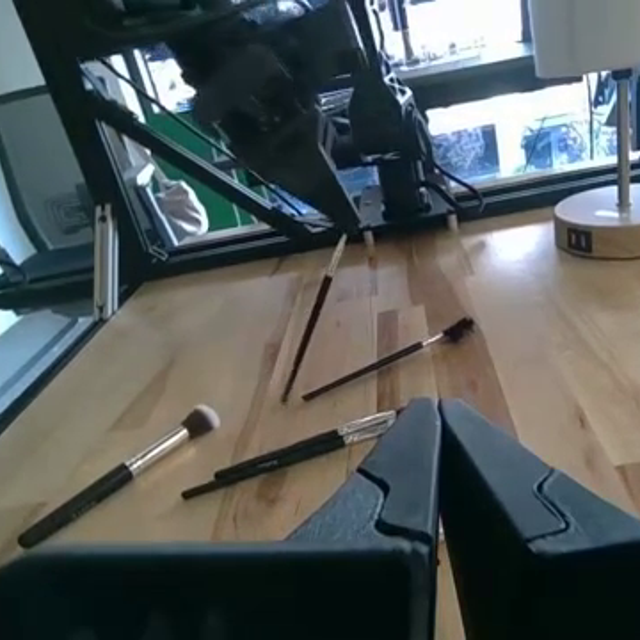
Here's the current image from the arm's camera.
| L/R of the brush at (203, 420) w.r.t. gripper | left |
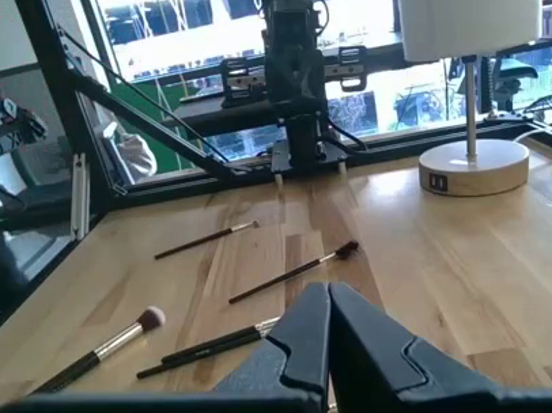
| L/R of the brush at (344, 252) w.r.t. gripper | right |
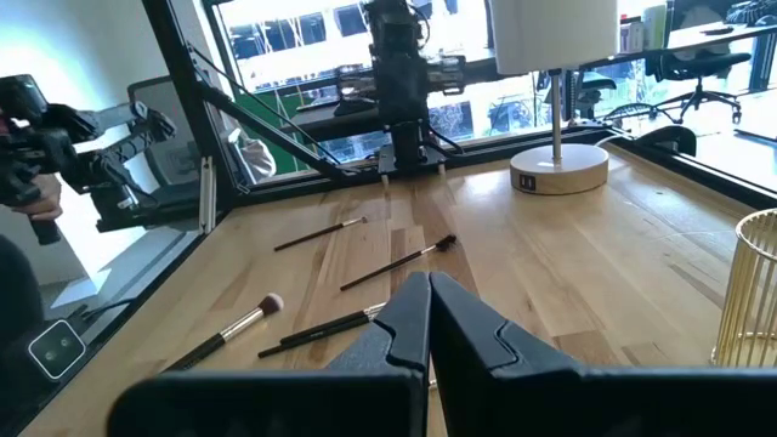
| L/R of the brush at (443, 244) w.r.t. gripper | right |
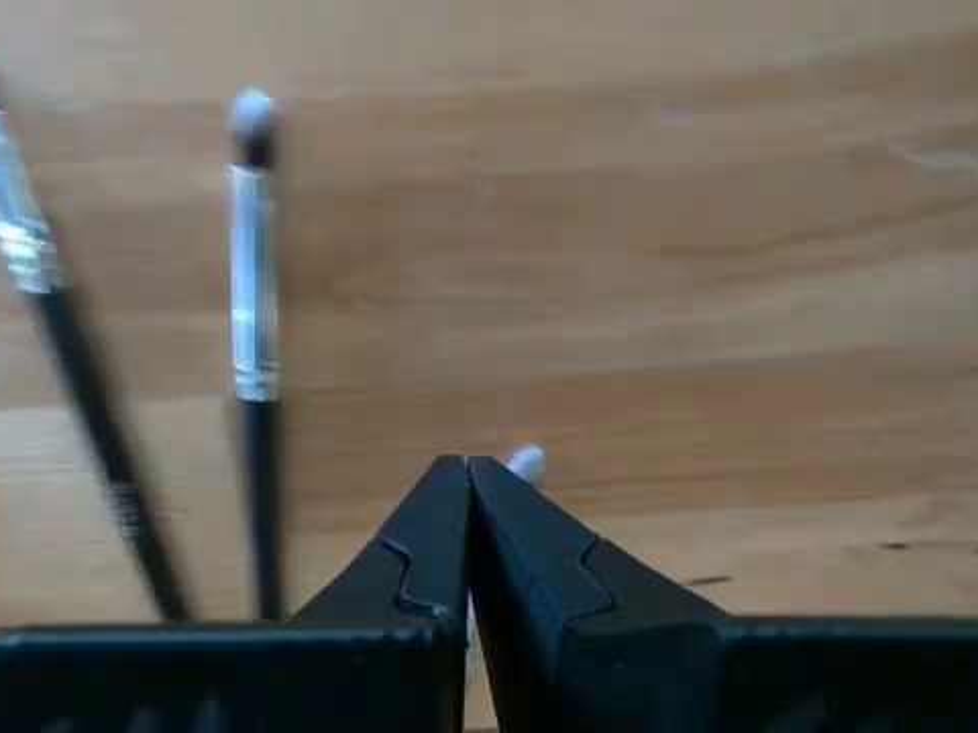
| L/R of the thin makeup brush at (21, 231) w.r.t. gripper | left |
